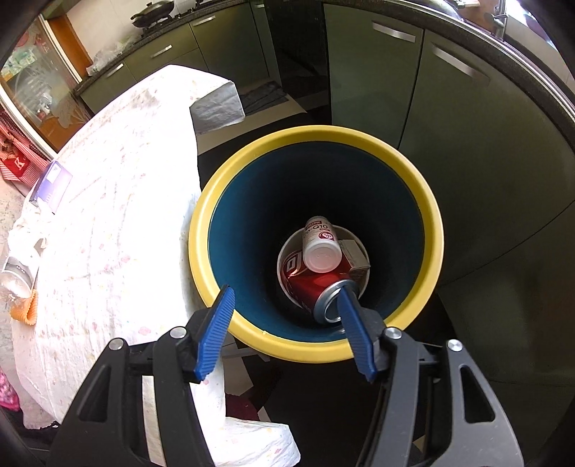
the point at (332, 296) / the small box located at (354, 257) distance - 0.08 meters
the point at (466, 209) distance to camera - 0.39 meters
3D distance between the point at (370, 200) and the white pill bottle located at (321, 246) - 0.08 meters
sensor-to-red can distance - 0.25 meters
